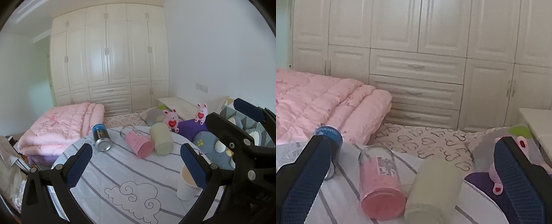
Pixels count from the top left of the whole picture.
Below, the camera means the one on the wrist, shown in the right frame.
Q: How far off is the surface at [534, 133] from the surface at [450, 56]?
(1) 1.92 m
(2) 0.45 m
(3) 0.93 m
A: (3) 0.93 m
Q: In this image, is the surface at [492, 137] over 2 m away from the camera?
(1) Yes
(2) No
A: (2) No
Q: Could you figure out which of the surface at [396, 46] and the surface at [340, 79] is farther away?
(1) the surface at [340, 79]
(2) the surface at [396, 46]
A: (2) the surface at [396, 46]
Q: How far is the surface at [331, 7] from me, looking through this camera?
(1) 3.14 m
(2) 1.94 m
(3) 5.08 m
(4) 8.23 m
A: (2) 1.94 m
